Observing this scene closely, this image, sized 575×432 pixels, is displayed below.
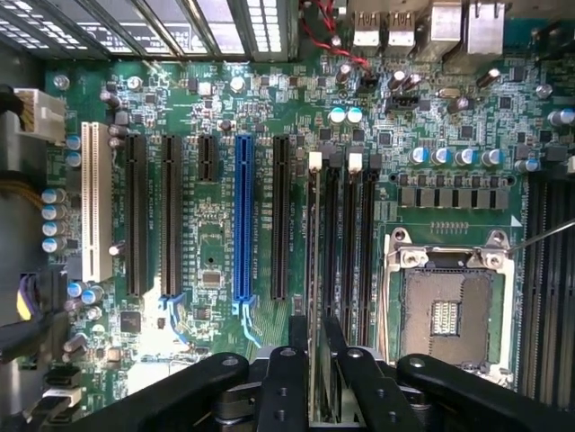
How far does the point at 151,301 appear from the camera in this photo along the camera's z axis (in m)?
0.206

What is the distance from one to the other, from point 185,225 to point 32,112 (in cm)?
9.4

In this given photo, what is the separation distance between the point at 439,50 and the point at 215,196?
142mm

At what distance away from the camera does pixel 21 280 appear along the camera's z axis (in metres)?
0.178

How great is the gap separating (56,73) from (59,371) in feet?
0.564

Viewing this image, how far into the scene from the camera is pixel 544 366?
7.95 inches

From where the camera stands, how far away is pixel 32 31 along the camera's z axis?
16.8 cm

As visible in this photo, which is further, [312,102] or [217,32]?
[312,102]

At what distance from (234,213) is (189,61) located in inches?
3.52

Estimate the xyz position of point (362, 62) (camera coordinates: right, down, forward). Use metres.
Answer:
(0.037, -0.078, 0.174)

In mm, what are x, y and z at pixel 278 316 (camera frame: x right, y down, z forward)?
(-5, 56, 205)

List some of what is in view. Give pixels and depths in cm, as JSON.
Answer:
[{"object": "empty CPU socket", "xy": [446, 311], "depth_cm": 20.1}, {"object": "ram", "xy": [313, 271], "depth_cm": 20.2}]

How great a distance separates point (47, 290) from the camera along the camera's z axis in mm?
188

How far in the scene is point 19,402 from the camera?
0.658 ft

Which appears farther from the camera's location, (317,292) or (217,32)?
(317,292)

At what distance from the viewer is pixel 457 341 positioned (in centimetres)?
20.2

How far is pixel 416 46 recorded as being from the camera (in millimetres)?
187
